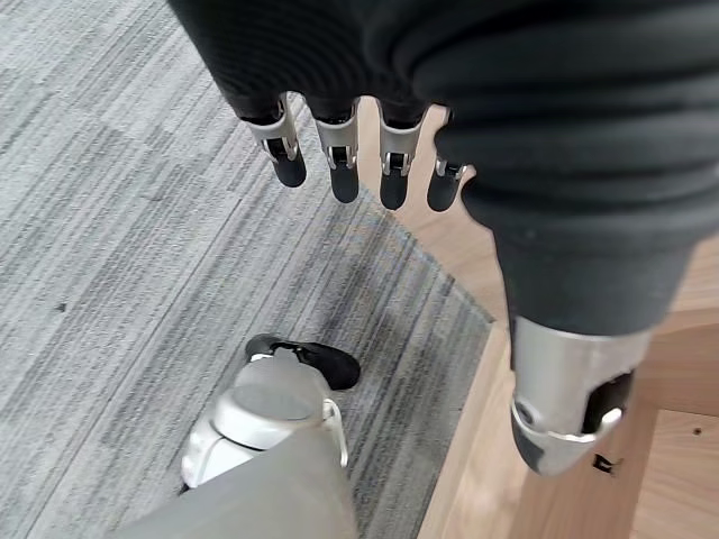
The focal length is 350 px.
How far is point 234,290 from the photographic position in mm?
541

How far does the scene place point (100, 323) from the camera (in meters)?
0.489

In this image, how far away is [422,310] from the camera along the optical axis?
0.617m

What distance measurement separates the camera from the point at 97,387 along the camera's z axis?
475 millimetres

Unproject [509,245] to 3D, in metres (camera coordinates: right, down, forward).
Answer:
(0.027, -0.008, 0.066)

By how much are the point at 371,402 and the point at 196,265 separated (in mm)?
349

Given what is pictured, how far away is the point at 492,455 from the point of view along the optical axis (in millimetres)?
540

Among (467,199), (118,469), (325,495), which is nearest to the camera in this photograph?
(467,199)

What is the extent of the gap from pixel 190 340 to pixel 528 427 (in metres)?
0.525

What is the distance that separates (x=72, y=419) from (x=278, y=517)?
1.496 ft

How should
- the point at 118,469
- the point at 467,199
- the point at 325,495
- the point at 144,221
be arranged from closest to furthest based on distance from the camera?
the point at 467,199
the point at 325,495
the point at 118,469
the point at 144,221

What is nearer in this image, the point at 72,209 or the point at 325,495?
the point at 325,495

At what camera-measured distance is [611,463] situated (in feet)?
1.879

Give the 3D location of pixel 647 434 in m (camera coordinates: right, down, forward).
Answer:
(0.481, 0.254, 0.601)

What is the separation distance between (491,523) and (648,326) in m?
0.587

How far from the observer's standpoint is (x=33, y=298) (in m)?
0.473

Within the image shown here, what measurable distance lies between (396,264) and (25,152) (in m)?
0.581

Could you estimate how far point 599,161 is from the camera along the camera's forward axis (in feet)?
0.160

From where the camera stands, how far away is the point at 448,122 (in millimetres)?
64

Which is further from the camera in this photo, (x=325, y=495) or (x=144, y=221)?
(x=144, y=221)

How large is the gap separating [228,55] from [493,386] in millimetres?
585

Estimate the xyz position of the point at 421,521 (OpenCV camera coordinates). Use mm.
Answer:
(85, 375, 558)
